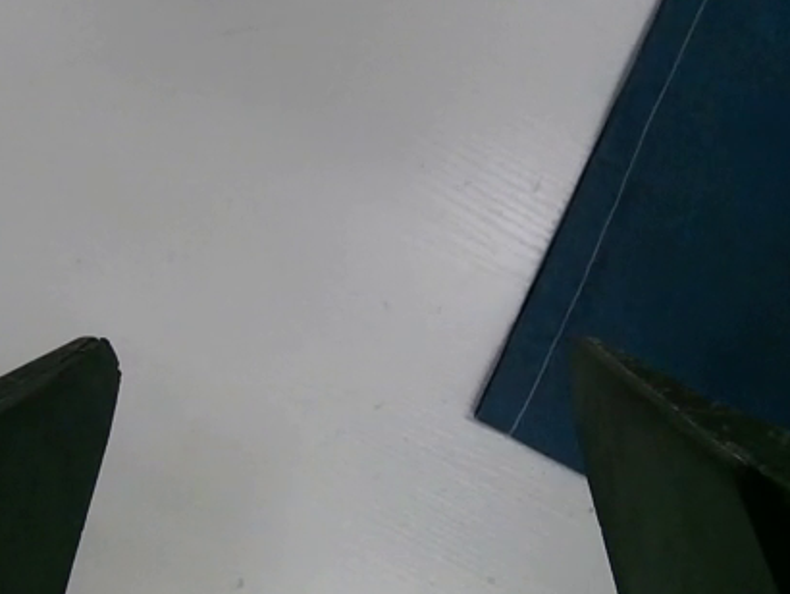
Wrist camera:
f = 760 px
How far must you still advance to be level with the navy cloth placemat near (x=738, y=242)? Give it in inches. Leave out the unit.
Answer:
6.1
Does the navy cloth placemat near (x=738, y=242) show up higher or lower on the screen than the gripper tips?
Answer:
higher
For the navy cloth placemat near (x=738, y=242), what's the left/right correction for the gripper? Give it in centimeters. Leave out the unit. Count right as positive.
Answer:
18.4
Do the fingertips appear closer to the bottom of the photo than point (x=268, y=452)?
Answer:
no
